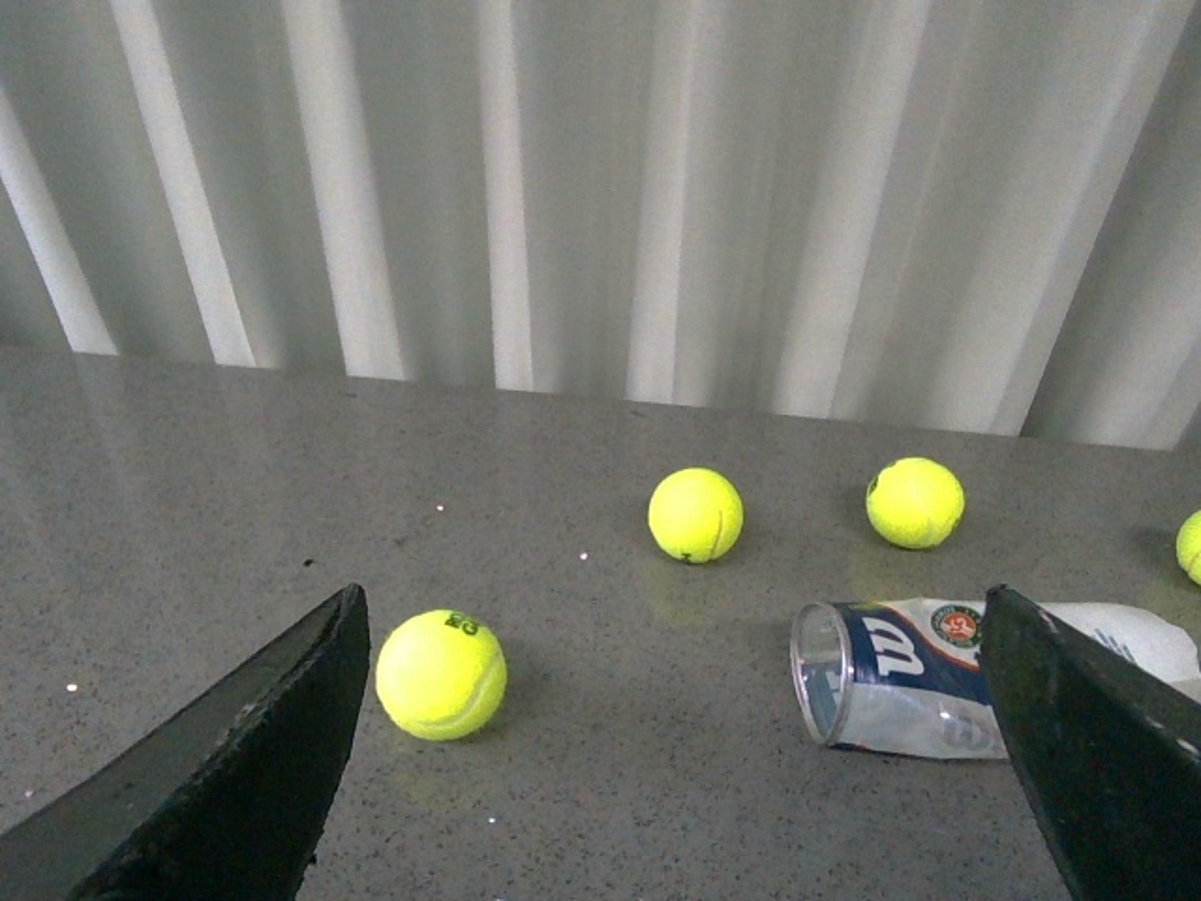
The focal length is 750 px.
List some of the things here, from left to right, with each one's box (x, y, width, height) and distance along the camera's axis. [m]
1. yellow tennis ball: [375, 610, 132, 131], 0.374 m
2. yellow tennis ball: [647, 467, 96, 96], 0.514 m
3. clear plastic tennis ball can: [790, 599, 411, 159], 0.374 m
4. yellow tennis ball: [865, 458, 100, 92], 0.543 m
5. yellow tennis ball: [1177, 511, 24, 73], 0.548 m

